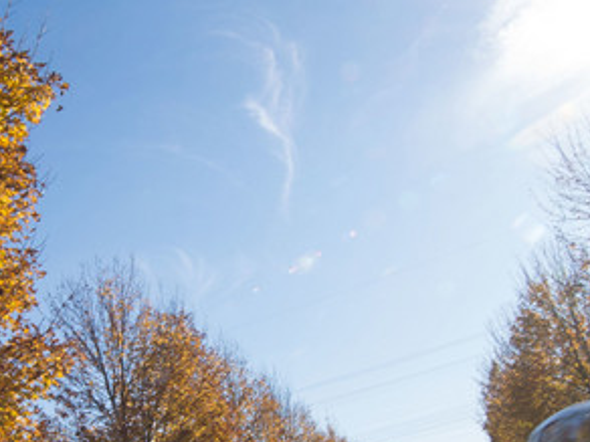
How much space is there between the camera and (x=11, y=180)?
25.2ft

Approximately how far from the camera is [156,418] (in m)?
19.7

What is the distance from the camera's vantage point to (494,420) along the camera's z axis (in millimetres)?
39915

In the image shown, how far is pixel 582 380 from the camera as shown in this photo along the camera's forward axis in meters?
29.4

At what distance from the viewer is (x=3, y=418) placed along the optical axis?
7373 mm

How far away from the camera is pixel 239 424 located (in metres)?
26.3

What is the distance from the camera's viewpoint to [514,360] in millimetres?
33432

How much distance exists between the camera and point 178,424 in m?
20.0
